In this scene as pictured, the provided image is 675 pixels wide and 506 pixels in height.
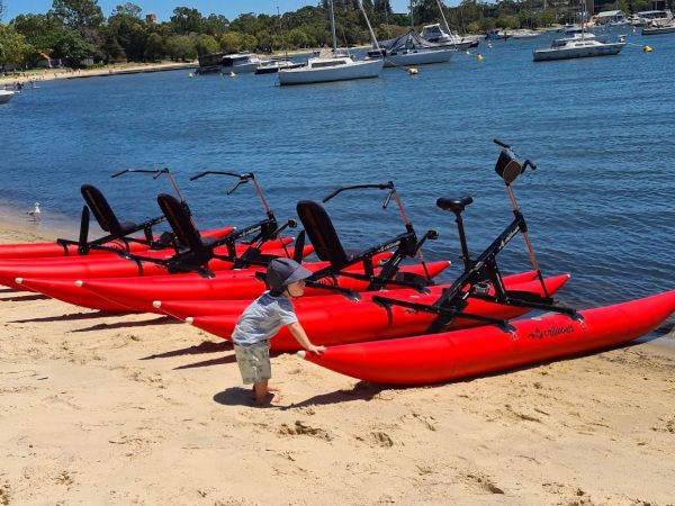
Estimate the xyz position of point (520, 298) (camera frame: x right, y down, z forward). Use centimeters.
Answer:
(190, 47, 880)

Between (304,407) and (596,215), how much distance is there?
11.6m

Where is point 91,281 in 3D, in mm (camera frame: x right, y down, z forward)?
(-2649, 309, 9109)

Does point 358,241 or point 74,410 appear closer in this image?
point 74,410

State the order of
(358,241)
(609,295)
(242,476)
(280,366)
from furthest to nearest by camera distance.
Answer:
(358,241)
(609,295)
(280,366)
(242,476)

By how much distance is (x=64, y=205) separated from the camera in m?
22.3

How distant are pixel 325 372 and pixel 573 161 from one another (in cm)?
1735

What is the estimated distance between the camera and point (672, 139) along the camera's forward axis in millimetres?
25406

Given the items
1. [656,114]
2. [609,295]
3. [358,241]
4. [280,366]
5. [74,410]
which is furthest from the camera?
[656,114]

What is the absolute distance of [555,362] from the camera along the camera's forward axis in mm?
8625

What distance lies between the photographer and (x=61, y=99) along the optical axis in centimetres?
7562

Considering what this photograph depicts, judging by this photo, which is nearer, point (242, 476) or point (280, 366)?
point (242, 476)

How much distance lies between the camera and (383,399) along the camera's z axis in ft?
23.6

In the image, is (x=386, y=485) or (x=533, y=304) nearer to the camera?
(x=386, y=485)

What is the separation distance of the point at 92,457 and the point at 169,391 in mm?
1696

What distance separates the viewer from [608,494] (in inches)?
213

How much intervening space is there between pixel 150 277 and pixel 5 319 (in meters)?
1.77

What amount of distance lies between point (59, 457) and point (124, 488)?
0.66 m

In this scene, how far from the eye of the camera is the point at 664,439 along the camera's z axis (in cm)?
673

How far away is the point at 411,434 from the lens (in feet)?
20.8

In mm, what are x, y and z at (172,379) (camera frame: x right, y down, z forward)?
(-1459, 1120, 7484)

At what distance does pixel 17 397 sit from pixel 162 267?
475 centimetres

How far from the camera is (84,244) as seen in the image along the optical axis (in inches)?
472
